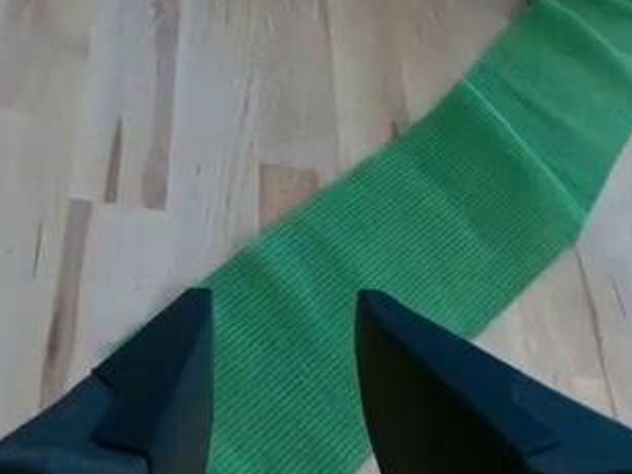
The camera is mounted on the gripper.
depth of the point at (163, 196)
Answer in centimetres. 29.6
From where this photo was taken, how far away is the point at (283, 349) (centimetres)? 28.6
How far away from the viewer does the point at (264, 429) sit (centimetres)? 26.9
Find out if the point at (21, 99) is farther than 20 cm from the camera yes
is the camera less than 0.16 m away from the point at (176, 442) yes
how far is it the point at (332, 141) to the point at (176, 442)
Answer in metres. 0.287
